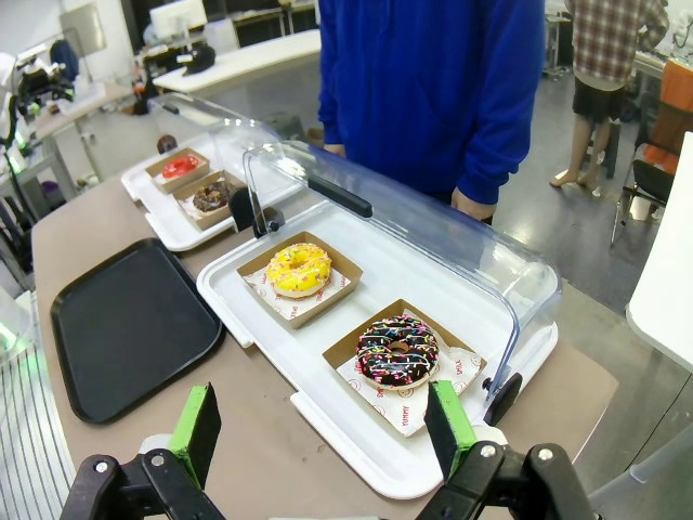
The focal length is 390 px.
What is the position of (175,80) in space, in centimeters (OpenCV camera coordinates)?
(-87.1, -95.4, 170.4)

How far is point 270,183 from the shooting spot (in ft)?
2.02

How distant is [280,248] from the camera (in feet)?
1.98

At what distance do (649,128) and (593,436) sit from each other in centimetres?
173.8

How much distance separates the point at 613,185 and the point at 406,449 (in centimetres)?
258.5

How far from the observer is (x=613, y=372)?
3.975 ft

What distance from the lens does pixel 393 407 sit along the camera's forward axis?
409mm

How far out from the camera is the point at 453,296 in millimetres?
528

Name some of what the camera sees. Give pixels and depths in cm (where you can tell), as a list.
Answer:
- dark chocolate sprinkled donut [396, 351]: 42.4 cm
- raised clear plastic lid [433, 233]
- large flat black rectangular tray [120, 324]: 54.9 cm

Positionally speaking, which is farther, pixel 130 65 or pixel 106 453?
pixel 130 65

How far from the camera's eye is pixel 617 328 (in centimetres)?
134.6

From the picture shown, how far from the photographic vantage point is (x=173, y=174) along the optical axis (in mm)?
826

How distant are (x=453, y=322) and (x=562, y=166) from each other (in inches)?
96.08

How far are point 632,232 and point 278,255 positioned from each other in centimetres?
213.9

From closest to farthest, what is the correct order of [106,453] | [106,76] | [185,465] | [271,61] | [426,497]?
[185,465]
[426,497]
[106,453]
[271,61]
[106,76]

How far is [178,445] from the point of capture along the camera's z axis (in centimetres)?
9.4

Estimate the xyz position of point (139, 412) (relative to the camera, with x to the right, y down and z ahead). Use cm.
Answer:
(-26.9, 18.7, 43.4)

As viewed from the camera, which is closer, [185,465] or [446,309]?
[185,465]
